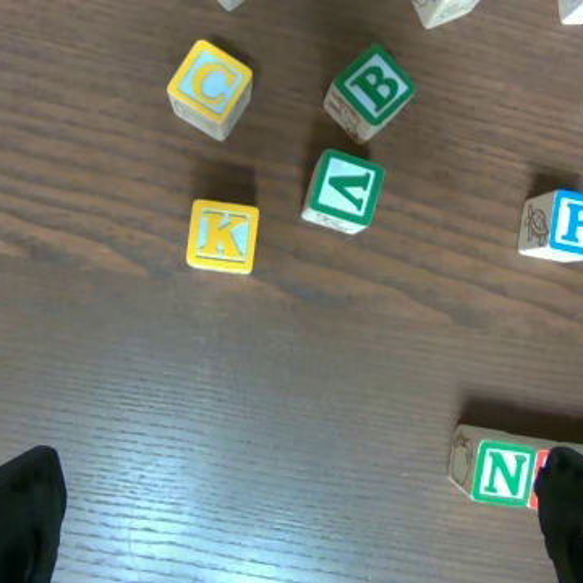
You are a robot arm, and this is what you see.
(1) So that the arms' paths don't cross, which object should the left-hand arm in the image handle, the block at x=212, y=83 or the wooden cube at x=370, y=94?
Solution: the block
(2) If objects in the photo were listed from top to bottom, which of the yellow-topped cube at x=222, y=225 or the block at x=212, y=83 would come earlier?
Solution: the block
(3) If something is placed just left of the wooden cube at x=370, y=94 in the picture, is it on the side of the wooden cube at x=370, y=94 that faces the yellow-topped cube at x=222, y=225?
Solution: yes
